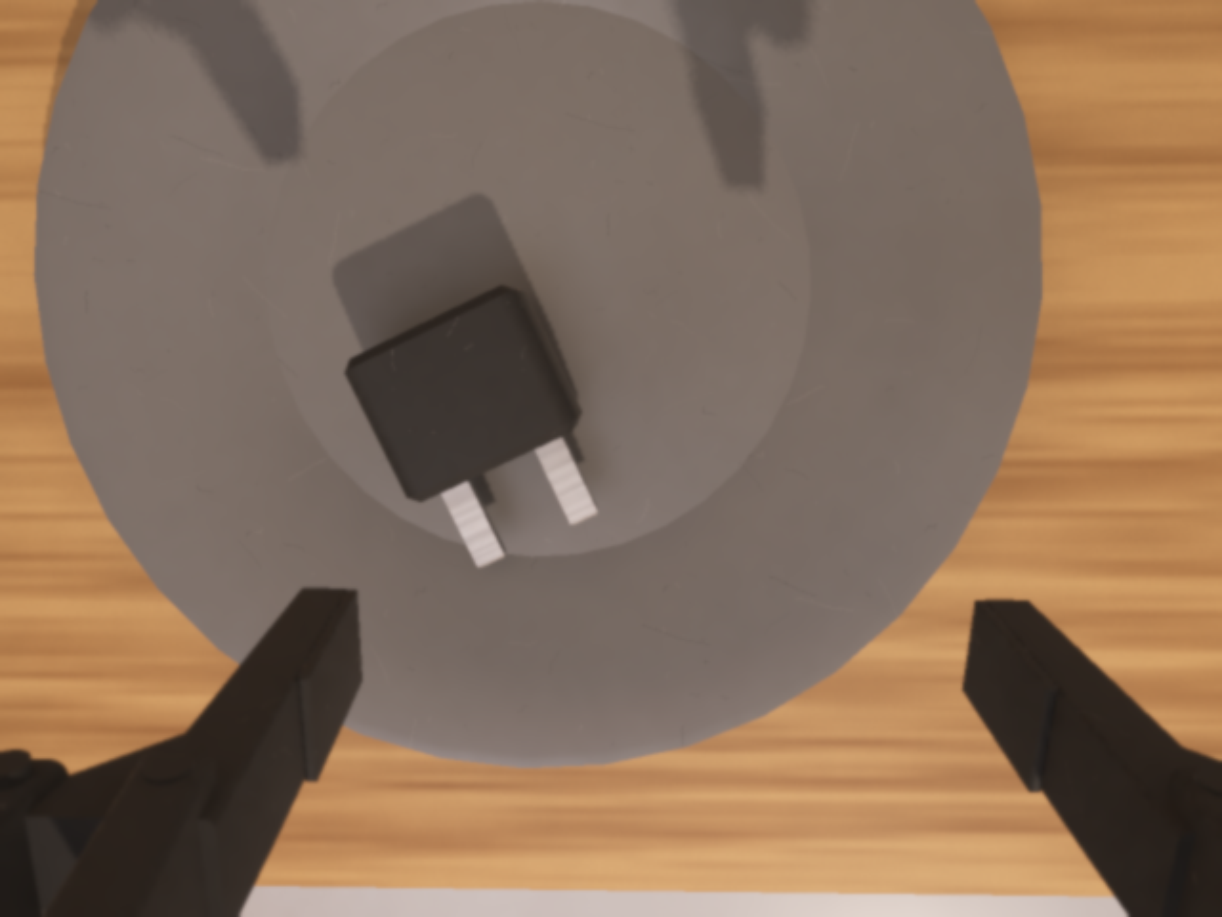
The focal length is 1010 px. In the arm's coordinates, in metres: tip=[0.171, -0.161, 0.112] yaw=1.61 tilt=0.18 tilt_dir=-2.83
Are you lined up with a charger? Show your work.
Charger: pixel (472, 409)
Going straight down, the gripper lands at: (659, 523)
Gap right in the picture ≈ -0.038 m
Gap up in the picture ≈ 0.027 m
Picture right, in the arm's axes = (cos(yaw), sin(yaw)) = (cos(1.61), sin(1.61)) = (-0.039, 0.999)
Picture up, in the arm's axes = (-sin(yaw), cos(yaw)) = (-0.999, -0.039)
Move = gap right * picture right + gap up * picture up = -0.038 * (-0.039, 0.999) + 0.027 * (-0.999, -0.039) = (-0.025, -0.039) m
Target = tip + move = (0.171, -0.161) + (-0.025, -0.039) = (0.146, -0.200) m
Distance to move = sqrt((-0.025)^2 + (-0.039)^2) = 0.046 m
Lined up (within 0.02 m)? 0.046 >= 0.02, so no
